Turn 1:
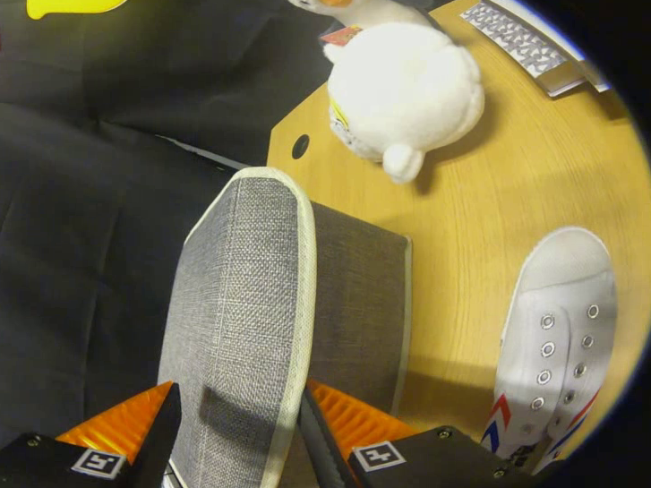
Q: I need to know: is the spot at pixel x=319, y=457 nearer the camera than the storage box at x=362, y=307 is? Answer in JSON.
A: {"result": true}
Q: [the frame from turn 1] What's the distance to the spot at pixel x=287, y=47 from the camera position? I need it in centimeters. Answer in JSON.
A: {"result_cm": 47.8}
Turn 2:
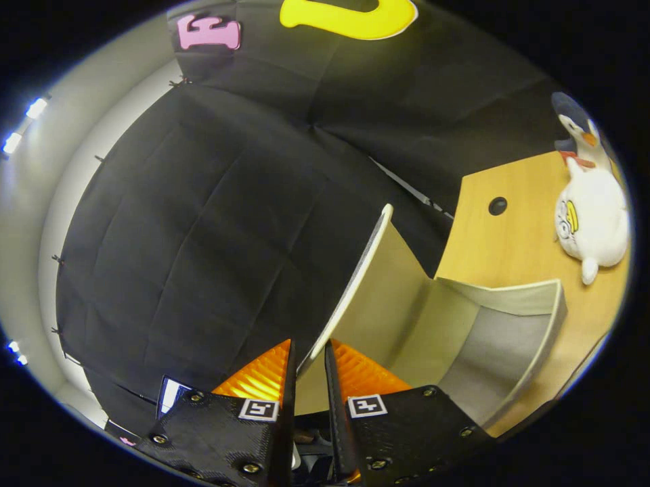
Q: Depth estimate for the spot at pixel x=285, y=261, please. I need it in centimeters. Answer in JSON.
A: {"result_cm": 84.2}
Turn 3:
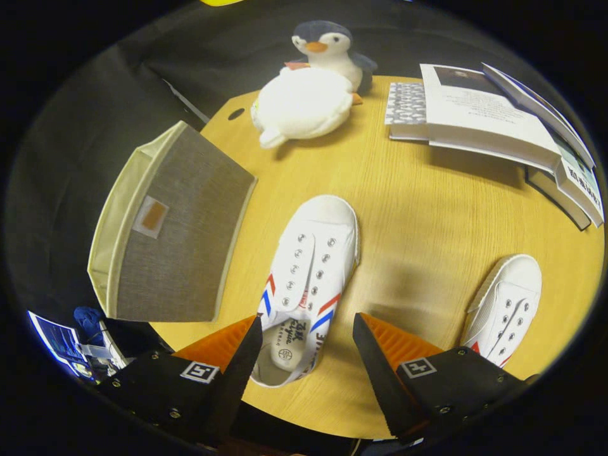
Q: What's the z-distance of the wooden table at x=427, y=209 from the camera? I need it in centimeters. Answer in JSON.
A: {"result_cm": 21.2}
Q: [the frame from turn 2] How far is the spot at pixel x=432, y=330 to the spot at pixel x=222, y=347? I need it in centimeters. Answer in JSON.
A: {"result_cm": 80.0}
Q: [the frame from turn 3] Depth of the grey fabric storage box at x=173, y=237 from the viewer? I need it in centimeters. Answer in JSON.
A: {"result_cm": 20.6}
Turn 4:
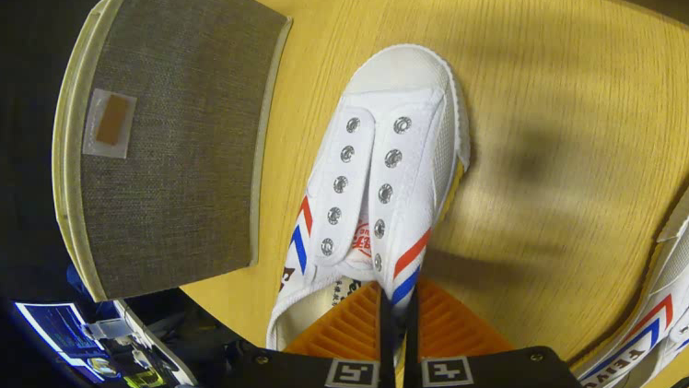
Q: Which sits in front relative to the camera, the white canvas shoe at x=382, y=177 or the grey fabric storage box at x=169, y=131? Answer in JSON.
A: {"result": "white canvas shoe"}
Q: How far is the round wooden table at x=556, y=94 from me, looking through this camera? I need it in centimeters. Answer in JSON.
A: {"result_cm": 14.4}
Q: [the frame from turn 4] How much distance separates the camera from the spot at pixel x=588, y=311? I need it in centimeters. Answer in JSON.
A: {"result_cm": 14.0}
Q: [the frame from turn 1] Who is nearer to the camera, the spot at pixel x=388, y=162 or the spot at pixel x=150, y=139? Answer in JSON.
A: {"result": "spot at pixel x=388, y=162"}
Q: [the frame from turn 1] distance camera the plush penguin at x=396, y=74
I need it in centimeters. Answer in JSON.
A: {"result_cm": 20.5}
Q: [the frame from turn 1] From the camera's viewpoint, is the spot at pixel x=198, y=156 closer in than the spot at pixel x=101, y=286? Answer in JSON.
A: {"result": false}
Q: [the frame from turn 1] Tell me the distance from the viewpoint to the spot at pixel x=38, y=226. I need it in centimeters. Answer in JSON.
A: {"result_cm": 59.2}
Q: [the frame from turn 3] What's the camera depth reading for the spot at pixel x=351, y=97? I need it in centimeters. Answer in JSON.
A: {"result_cm": 23.1}
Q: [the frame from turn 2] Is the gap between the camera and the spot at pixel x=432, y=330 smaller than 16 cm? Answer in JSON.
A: {"result": false}
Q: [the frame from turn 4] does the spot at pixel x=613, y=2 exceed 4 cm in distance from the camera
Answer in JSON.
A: {"result": true}
